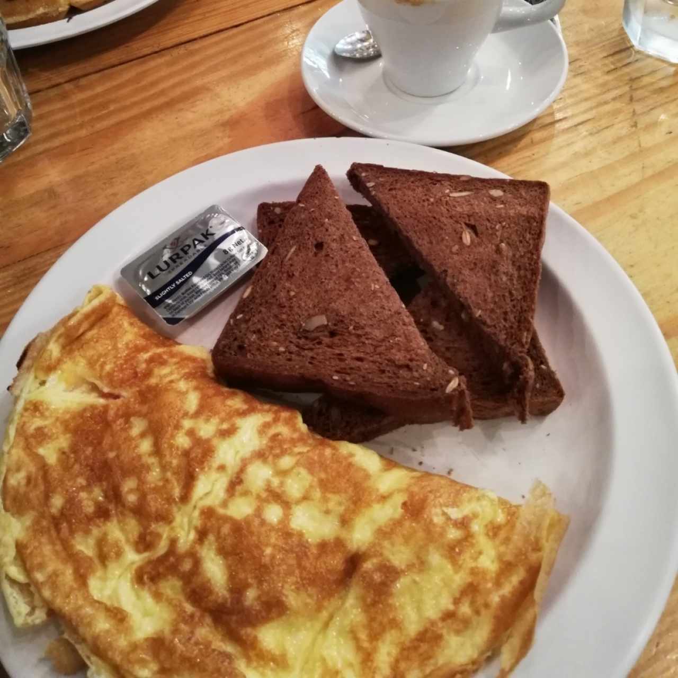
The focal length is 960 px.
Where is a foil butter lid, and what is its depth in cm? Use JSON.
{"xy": [193, 264], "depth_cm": 36.2}
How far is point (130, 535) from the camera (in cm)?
29.2
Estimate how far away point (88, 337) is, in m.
0.324
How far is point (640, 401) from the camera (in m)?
0.317
